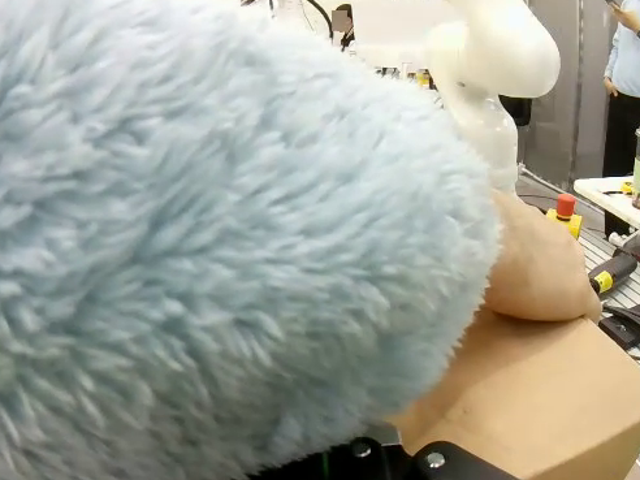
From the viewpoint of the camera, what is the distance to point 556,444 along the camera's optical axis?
5.55 inches

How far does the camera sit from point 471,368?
182mm

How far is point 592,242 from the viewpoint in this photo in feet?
2.731

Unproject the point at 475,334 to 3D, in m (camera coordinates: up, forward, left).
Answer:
(-0.042, 0.201, -0.070)

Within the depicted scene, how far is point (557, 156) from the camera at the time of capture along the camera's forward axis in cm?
338.3

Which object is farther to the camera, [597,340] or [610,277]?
[610,277]

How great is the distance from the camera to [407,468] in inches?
3.70

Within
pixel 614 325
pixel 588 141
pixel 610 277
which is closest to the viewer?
pixel 614 325

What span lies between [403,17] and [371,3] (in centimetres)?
17.3

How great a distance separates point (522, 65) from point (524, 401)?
0.522 meters

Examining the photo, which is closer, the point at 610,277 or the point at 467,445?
the point at 467,445

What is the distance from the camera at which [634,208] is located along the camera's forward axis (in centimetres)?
82.3

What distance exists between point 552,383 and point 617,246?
2.644 feet

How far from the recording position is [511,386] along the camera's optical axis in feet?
0.557

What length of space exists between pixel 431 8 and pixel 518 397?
2.248 m

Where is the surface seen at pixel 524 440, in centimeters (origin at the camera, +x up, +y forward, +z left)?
(-6.9, 14.5, -7.3)

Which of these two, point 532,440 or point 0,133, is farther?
point 532,440

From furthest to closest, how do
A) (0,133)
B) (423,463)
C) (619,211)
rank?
(619,211) → (423,463) → (0,133)

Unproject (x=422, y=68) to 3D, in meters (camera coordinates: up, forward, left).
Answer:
(0.848, 2.191, -0.508)

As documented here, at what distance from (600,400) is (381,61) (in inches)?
90.01

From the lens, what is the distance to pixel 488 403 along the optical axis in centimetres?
16.3

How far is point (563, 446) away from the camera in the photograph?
140 millimetres

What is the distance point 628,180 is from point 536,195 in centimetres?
251.8
